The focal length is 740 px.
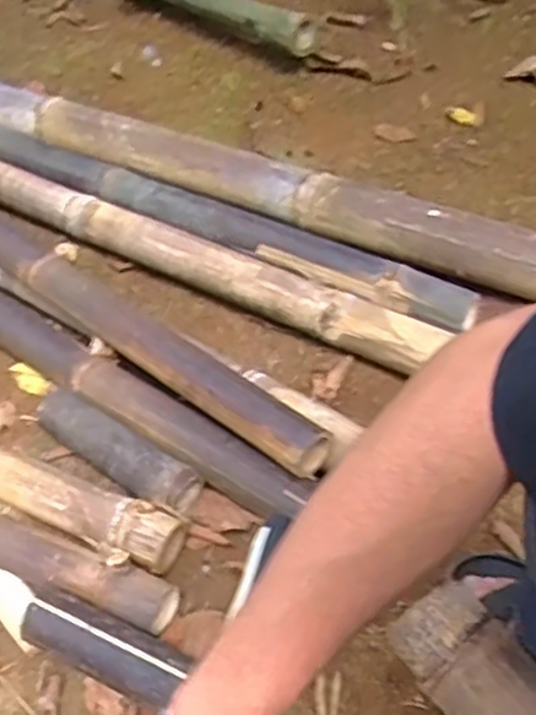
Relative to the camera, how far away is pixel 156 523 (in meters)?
0.81

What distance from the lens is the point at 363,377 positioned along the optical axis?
1.02 m

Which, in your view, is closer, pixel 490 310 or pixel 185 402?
pixel 185 402

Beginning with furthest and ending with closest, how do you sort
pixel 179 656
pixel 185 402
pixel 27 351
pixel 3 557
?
pixel 27 351 > pixel 185 402 > pixel 3 557 > pixel 179 656

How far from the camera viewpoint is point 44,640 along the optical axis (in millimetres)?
723

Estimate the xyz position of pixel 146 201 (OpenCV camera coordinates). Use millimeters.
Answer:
(-192, -243, 1183)

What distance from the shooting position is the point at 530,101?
4.497ft

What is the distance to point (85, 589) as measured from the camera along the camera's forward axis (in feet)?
2.51

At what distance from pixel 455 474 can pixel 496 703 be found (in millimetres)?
386

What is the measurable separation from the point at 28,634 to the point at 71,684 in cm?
7.3

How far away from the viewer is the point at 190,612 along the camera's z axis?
31.70 inches

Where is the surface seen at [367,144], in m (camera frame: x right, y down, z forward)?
(0.174, -0.376, 1.374)

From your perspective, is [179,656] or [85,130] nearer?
[179,656]

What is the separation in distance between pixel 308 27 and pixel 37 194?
1.959 ft

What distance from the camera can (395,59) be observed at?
1.50 metres

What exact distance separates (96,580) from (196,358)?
283mm

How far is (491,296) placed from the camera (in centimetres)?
104.7

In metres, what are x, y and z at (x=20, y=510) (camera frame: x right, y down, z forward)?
(-0.300, 0.186, 0.868)

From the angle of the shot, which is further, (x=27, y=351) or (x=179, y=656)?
(x=27, y=351)

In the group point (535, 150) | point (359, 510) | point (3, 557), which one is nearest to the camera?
point (359, 510)

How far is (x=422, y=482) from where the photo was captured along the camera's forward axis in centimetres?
34.1

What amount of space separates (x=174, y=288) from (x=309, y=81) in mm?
562
